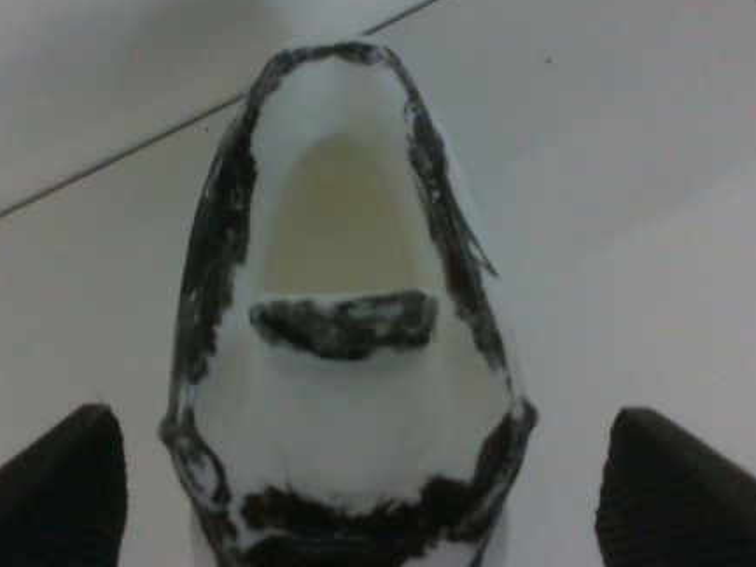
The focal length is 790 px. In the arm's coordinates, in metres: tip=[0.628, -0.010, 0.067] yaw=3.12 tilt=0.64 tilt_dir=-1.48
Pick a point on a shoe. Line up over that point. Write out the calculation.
Shoe: at (347, 315)
Where the gripper would land: (363, 460)
Offset right in the image: about -0.001 m
Offset up in the image: about 0.017 m
Image right, in the arm's axes = (cos(yaw), sin(yaw)) = (cos(3.12), sin(3.12)) = (-1.000, 0.022)
Image up, in the arm's axes = (-sin(yaw), cos(yaw)) = (-0.022, -1.000)
Move = offset right * image right + offset up * image up = -0.001 * (-1.000, 0.022) + 0.017 * (-0.022, -1.000) = (0.001, -0.017) m
Goal = tip + move = (0.628, -0.010) + (0.001, -0.017) = (0.629, -0.027) m
Length of the move = sqrt(0.001^2 + (-0.017)^2) = 0.017 m
Lined up to begin with (within 0.02 m)? 0.017 < 0.02, so yes
